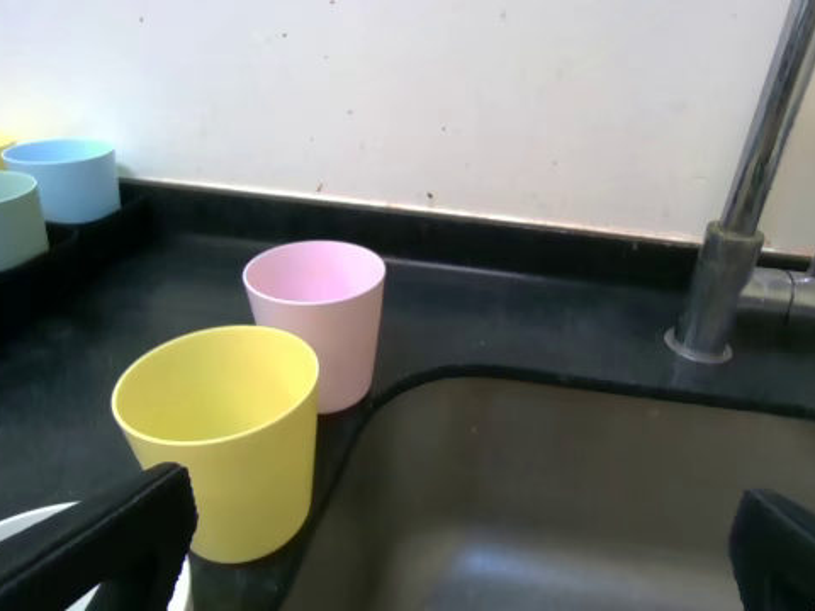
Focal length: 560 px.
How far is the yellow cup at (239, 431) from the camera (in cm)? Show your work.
True size ~ 9.8 cm
Edges: (187, 335), (294, 531)
Size in pixels = sqrt((294 - 187)**2 + (531 - 335)**2) = 223 px
Distance = focal length * true size / size in pixels = 560 * 9.8 / 223 = 24.6 cm
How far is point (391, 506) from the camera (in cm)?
30.3
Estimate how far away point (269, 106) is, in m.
0.46
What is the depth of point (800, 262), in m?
0.46
